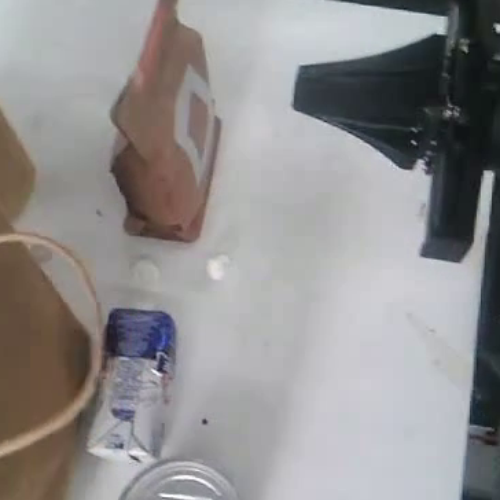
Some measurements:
end effector centering move for the brown paper bag at pixel (165, 117): Left: 1.7 in, up: 0.4 in.
the brown paper bag at pixel (165, 117) distance along gripper axis: 14.1 in.
